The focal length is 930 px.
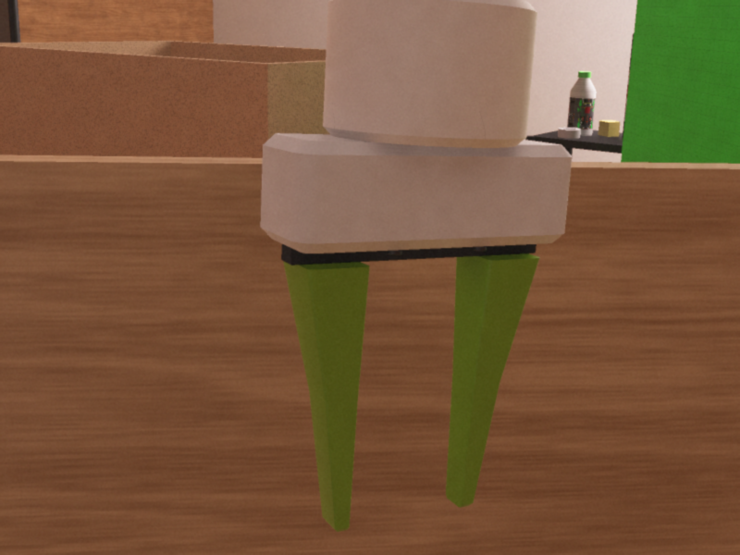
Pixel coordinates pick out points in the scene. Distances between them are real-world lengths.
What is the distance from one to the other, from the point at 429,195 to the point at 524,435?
0.274 meters

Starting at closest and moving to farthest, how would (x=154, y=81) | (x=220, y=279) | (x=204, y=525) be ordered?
(x=220, y=279) → (x=204, y=525) → (x=154, y=81)

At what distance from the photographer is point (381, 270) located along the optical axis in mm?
506

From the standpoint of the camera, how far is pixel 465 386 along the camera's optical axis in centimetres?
35.0

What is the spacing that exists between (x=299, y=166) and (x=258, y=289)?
0.223 metres

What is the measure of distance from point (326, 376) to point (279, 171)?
71 mm

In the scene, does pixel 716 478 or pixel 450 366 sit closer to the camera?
pixel 450 366

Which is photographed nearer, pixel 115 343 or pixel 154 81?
pixel 115 343

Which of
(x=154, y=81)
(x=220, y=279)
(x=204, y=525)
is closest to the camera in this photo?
(x=220, y=279)

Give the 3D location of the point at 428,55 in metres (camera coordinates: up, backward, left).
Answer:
(0.067, -0.283, -0.018)

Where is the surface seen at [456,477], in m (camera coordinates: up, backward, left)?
(-0.077, -0.359, -0.033)

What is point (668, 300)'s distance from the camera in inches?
20.81

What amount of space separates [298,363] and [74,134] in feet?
1.598

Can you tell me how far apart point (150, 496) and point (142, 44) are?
2.496 feet

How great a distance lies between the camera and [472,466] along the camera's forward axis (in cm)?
35.5

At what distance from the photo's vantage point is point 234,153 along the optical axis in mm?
792

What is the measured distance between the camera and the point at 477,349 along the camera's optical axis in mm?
342

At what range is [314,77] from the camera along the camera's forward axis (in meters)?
0.809

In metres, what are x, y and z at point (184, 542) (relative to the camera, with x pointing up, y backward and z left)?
(-0.153, -0.539, 0.107)

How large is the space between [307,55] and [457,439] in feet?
2.614

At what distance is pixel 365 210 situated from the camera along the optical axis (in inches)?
11.66

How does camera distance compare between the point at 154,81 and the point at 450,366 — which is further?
the point at 154,81

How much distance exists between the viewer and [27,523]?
52.5cm
